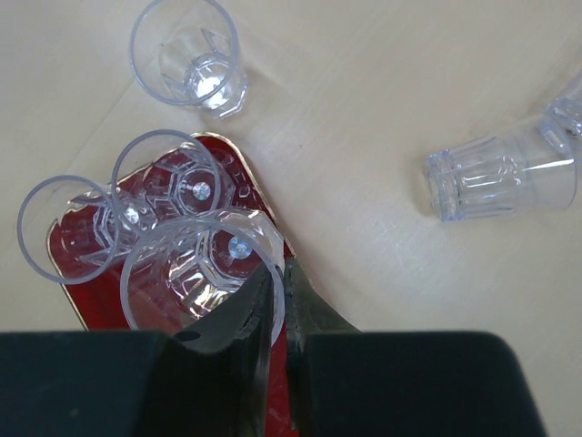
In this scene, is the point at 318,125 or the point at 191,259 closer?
the point at 191,259

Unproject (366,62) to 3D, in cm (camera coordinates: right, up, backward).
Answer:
(5.4, 11.6, -26.3)

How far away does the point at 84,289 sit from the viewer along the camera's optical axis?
0.28m

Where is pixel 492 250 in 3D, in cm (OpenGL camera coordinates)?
(14.7, -2.2, -26.2)

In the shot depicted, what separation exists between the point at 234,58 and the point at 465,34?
0.17 metres

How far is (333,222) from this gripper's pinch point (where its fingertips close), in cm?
12.7

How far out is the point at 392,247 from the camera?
0.878ft

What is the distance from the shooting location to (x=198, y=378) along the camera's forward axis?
4.0 centimetres

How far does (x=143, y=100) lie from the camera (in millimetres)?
277

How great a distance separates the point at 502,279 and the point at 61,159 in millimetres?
352

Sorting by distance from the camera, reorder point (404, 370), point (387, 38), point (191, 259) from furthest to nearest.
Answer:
point (387, 38), point (191, 259), point (404, 370)

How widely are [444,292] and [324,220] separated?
104 mm

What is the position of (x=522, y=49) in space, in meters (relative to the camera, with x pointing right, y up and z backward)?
(0.164, 0.122, -0.254)

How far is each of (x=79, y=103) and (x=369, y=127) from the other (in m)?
0.23

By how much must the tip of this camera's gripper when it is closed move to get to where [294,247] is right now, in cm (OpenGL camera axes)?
(0.6, -0.1, -12.4)

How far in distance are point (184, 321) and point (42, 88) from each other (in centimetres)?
22.3

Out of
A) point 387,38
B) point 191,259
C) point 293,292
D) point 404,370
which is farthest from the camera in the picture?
point 387,38

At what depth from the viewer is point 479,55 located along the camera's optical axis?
256 millimetres

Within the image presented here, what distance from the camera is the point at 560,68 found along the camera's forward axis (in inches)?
9.93

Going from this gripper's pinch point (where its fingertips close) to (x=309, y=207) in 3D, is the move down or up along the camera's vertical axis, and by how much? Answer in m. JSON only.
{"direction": "up", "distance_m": 0.030}

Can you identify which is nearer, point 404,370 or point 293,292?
point 404,370

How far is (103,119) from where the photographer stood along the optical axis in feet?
0.92

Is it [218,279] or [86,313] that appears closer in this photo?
[218,279]

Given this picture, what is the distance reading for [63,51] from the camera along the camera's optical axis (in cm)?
28.0

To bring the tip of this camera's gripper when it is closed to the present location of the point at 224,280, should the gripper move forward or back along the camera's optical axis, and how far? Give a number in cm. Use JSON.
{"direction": "forward", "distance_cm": 6.2}

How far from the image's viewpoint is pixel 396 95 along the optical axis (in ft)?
0.86

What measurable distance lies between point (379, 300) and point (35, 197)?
0.28 m
